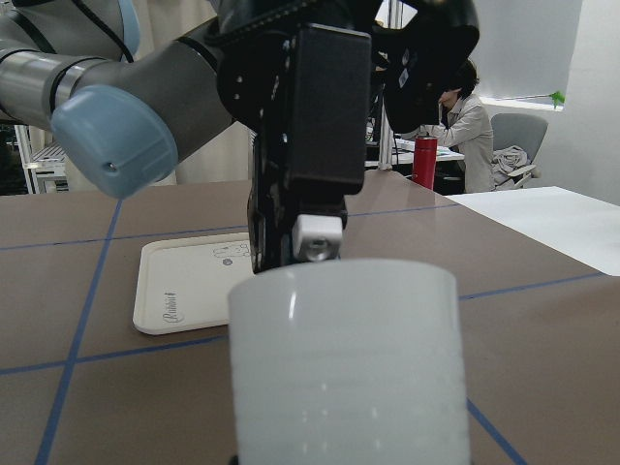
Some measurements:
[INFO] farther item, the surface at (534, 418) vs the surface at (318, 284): the surface at (534, 418)
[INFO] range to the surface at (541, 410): 445 mm
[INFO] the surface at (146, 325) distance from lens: 578 mm
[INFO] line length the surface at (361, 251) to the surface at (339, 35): 654 mm
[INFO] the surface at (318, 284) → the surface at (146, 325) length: 503 mm
